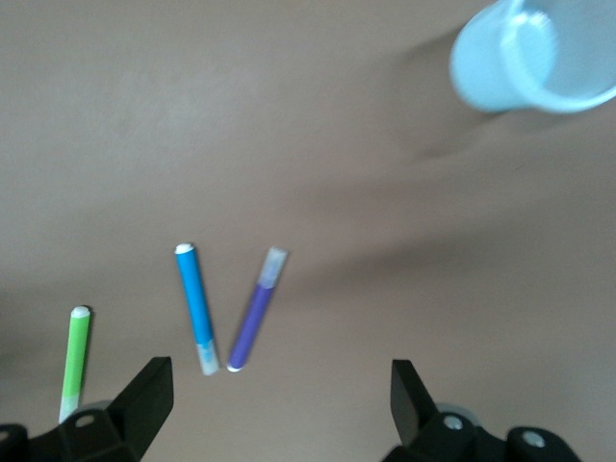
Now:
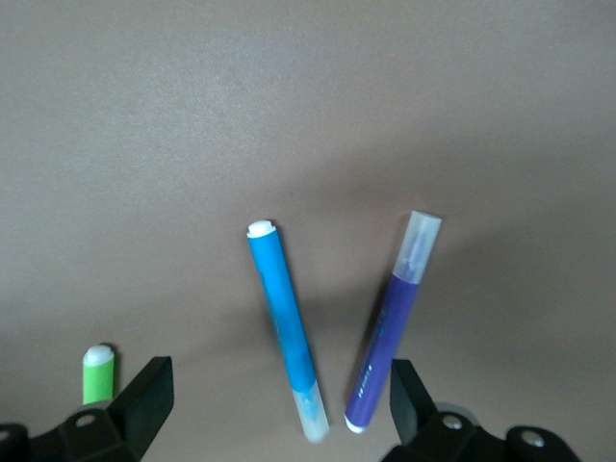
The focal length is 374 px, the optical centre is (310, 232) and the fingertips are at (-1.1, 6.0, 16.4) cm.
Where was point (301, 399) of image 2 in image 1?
[201, 349]
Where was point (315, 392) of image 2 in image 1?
[210, 345]
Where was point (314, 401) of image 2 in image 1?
[209, 351]
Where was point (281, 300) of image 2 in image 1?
[192, 291]
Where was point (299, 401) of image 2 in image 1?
[200, 349]
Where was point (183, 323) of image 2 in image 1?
[134, 297]
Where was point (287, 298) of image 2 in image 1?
[197, 292]
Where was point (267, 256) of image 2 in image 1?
[186, 266]
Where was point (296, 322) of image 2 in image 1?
[201, 305]
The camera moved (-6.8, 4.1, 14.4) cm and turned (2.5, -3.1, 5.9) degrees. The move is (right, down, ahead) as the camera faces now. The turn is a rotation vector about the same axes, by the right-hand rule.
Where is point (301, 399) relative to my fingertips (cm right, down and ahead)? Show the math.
In image 1: (201, 349)
Lens distortion: small
Without the rotation = (201, 349) rotated by (-2.5, 3.1, -5.9) degrees = (235, 375)
Shift in x = 235 - 301 = -66 px
Pixels from centre = 235 - 310 = -75 px
Depth = (focal length * move right - pixels from centre * move ahead) / shift = (374 * (-6.8) - (-75) * 14.4) / (-66) = (-2543.2 - (-1080)) / (-66) = -1463.2 / (-66) = 22.2 cm
Right of the camera = (x - centre x) * depth / focal length = (301 - 310) * 22.2 / 374 = -0.5 cm
Down from the camera = (y - centre y) * depth / focal length = (399 - 232) * 22.2 / 374 = 9.9 cm
From the fingertips = (right, down, depth) - fingertips = (-0.5, 9.9, 22.2) - (-1.1, 6.0, 16.4) = (0.6, 3.9, 5.8) cm
Between the fingers? no
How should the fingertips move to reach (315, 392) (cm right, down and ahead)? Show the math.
In image 1: (210, 345)
Lens distortion: small
Without the rotation = (210, 345) rotated by (-2.5, 3.1, -5.9) degrees = (243, 370)
Shift in x = 243 - 315 = -72 px
Pixels from centre = 243 - 310 = -67 px
Depth = (focal length * move right - pixels from centre * move ahead) / shift = (374 * (-6.8) - (-67) * 14.4) / (-72) = (-2543.2 - (-964.8)) / (-72) = -1578.4 / (-72) = 21.9 cm
Right of the camera = (x - centre x) * depth / focal length = (315 - 310) * 21.9 / 374 = 0.3 cm
Down from the camera = (y - centre y) * depth / focal length = (392 - 232) * 21.9 / 374 = 9.4 cm
From the fingertips = (right, down, depth) - fingertips = (0.3, 9.4, 21.9) - (-1.1, 6.0, 16.4) = (1.4, 3.4, 5.5) cm
Between the fingers? no
